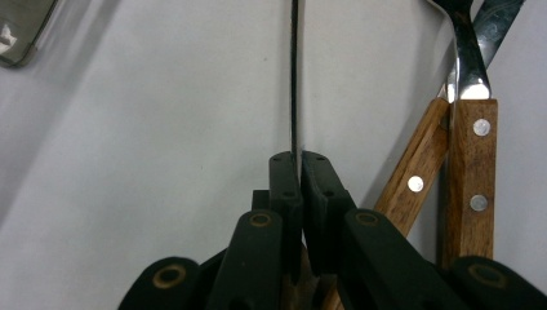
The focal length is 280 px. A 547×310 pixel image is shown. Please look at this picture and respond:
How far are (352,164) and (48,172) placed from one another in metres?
0.133

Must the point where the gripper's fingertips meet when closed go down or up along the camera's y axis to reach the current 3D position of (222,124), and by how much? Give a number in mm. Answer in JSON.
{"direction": "up", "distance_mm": 21}

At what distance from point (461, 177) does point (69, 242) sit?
15.9 centimetres

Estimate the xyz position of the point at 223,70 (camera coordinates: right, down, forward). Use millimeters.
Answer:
(-22, -38, 125)

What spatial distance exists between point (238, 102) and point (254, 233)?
0.239ft

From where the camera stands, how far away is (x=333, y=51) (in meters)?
0.124

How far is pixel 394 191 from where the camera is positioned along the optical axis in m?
0.107

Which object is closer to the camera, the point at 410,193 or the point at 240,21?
the point at 410,193

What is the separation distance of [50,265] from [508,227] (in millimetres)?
192

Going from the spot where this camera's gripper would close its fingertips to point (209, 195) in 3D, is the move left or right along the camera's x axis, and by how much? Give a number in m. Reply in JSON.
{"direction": "left", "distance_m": 0.037}

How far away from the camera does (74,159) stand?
123mm

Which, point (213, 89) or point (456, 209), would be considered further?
point (213, 89)

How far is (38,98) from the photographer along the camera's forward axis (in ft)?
0.414

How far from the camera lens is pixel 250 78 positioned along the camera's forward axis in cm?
12.4

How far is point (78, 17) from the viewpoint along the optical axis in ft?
0.425

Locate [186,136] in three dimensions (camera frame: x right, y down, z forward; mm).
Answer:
(-38, -8, 122)

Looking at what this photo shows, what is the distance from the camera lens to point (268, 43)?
0.411 feet

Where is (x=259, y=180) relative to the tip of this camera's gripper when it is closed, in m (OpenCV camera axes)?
(-0.015, 0.003, 0.006)

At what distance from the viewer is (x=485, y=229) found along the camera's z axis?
100 mm

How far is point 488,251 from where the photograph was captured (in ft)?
0.328

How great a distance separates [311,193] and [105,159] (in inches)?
3.75

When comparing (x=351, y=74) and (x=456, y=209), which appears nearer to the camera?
(x=456, y=209)

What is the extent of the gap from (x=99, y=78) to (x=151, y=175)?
2.01 inches

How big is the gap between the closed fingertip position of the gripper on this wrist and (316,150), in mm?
14

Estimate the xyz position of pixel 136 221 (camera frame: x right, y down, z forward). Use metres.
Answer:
(-0.059, 0.028, 0.119)
